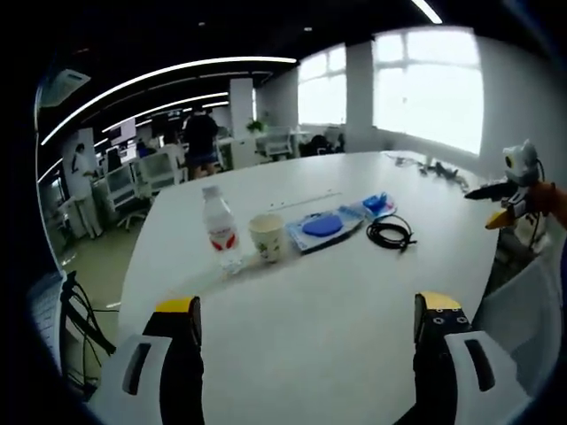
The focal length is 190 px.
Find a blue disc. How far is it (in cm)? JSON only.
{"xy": [322, 227], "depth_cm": 46.1}
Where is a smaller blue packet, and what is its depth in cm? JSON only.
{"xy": [378, 204], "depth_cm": 54.5}
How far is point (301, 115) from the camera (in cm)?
410.7
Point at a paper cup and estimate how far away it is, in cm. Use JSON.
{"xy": [267, 235], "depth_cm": 33.0}
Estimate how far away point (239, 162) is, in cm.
298.5
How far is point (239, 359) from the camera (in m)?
0.193
